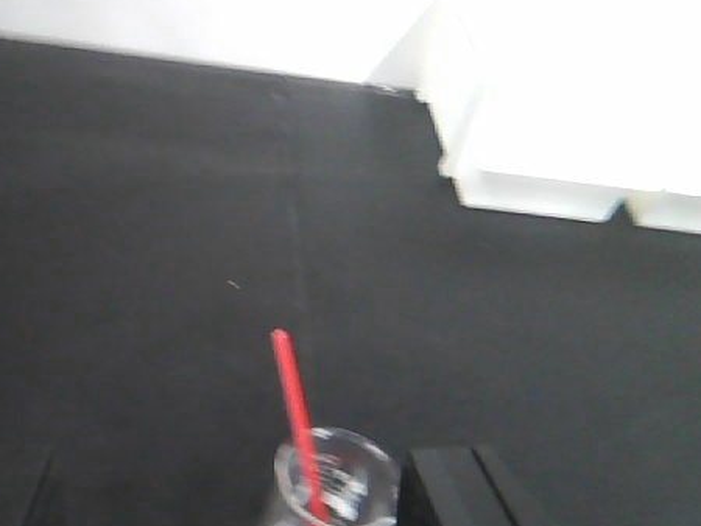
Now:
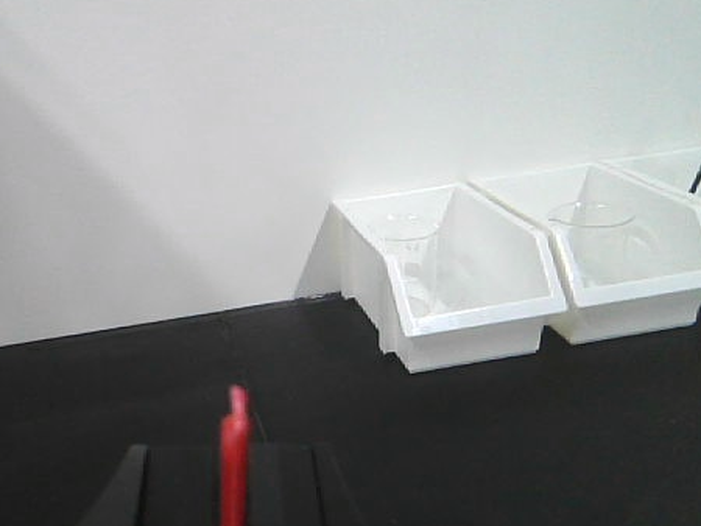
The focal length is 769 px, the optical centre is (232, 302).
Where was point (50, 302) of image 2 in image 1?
[98, 5]
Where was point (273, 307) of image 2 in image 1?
[338, 86]
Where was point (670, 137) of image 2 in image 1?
out of view
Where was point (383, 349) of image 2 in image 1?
[443, 171]
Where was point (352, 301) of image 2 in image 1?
[425, 106]
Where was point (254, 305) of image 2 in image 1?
[318, 78]
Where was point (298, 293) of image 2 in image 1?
[370, 80]
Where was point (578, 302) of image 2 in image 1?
[671, 187]
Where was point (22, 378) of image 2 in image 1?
[51, 85]
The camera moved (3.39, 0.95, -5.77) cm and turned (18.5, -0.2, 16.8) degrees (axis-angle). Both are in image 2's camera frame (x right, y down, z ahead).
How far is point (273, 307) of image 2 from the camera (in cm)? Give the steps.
In image 1: (338, 86)
Lens distortion: small
Without the rotation = (338, 86) rotated by (-18.5, 0.2, -16.8) degrees = (307, 316)
Disparity in x = 307 - 273 = 34 px
Pixels from centre = 307 - 232 = 75 px
Depth = (focal length * move right - pixels from centre * move ahead) / disparity = (769 * 3.39 - 75 * (-5.77)) / 34 = (2606.91 - (-432.75)) / 34 = 3039.66 / 34 = 89.4 cm
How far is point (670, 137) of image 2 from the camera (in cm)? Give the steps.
In image 1: out of view, so can't triangulate
Depth ≈ 90.9 cm
